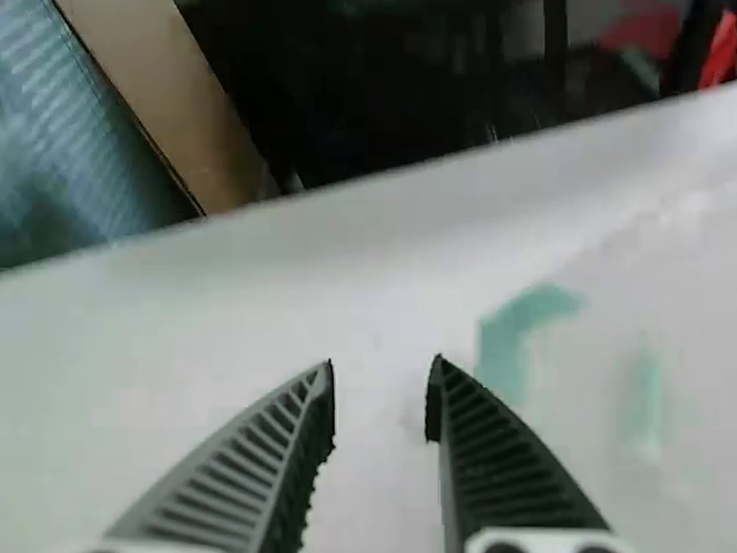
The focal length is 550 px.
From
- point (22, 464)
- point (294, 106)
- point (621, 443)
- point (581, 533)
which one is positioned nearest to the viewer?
point (581, 533)

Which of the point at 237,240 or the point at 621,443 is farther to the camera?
the point at 237,240

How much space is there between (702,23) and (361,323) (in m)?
0.441

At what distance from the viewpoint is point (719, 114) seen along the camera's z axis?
41.5cm

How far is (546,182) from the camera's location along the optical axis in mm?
412

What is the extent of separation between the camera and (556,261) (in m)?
0.357

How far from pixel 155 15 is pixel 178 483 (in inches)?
43.55

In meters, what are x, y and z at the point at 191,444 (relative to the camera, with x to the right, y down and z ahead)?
(-0.106, 0.101, 0.334)

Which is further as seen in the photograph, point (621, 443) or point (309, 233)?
point (309, 233)

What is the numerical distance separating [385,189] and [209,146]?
78.3cm

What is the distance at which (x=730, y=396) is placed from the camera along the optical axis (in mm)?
268

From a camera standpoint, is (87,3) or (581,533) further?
(87,3)

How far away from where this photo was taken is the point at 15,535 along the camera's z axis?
1.072 ft

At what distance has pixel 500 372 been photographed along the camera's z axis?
0.310 metres

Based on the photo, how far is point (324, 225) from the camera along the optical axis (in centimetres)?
44.0

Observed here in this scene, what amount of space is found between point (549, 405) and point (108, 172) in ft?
2.802

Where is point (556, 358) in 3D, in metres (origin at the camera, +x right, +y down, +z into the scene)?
(0.104, 0.045, 0.308)

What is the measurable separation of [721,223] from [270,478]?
0.350 metres

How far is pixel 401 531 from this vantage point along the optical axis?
26.4 centimetres

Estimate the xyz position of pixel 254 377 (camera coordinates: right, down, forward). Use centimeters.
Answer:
(-7.3, 6.5, 35.6)

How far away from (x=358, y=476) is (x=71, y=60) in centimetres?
85.0

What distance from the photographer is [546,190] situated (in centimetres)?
40.5

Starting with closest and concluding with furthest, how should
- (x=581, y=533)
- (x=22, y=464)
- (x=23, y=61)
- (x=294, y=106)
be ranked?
1. (x=581, y=533)
2. (x=22, y=464)
3. (x=294, y=106)
4. (x=23, y=61)
